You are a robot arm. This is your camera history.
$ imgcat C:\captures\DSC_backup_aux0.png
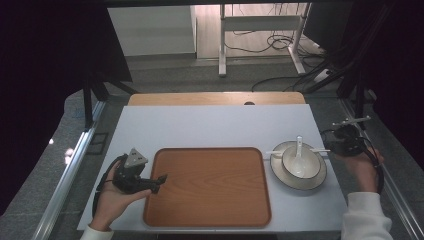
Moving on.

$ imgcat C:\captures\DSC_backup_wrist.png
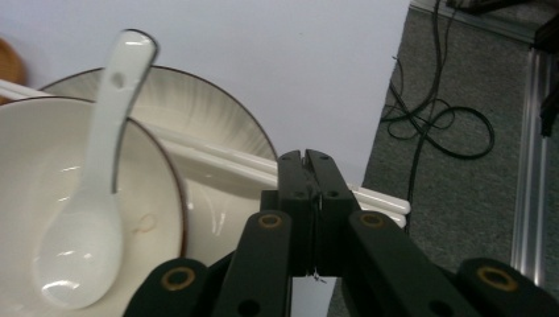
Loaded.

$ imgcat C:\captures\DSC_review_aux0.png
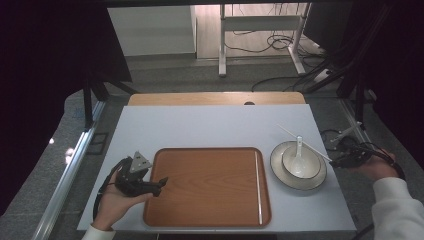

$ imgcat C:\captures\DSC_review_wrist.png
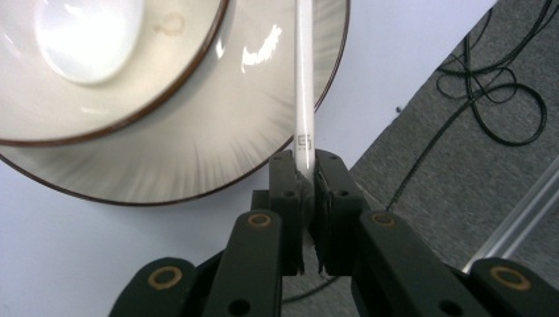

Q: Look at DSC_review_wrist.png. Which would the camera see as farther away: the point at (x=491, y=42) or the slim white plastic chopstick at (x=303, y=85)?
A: the point at (x=491, y=42)
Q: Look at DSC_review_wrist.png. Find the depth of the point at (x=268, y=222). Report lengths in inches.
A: about 2.8 inches
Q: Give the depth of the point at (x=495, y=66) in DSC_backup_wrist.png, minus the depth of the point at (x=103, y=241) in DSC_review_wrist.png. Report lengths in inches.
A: 36.4 inches
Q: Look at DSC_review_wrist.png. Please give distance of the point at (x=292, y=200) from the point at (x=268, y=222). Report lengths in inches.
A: about 0.4 inches
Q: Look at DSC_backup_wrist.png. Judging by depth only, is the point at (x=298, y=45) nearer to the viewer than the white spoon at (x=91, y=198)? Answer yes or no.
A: no
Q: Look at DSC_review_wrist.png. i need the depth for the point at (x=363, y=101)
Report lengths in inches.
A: about 6.4 inches
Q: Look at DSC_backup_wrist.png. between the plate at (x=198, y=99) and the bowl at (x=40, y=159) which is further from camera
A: the plate
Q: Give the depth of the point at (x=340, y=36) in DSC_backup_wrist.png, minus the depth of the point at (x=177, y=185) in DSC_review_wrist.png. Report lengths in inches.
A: 3.9 inches
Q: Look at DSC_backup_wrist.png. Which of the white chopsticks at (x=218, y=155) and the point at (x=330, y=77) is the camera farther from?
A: the point at (x=330, y=77)
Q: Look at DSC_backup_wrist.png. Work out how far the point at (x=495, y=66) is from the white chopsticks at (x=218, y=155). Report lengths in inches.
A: about 50.7 inches
